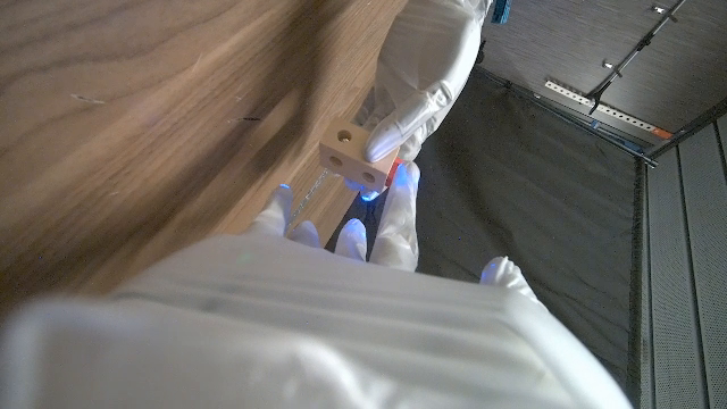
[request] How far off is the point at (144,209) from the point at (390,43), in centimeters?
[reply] 23.4 cm.
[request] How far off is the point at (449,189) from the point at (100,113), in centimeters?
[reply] 74.3 cm.
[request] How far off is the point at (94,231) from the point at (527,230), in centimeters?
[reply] 86.2 cm.
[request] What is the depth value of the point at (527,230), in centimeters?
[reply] 74.1 cm.
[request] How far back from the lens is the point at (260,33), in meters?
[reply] 0.200 m.
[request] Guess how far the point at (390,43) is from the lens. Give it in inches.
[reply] 9.3 in.
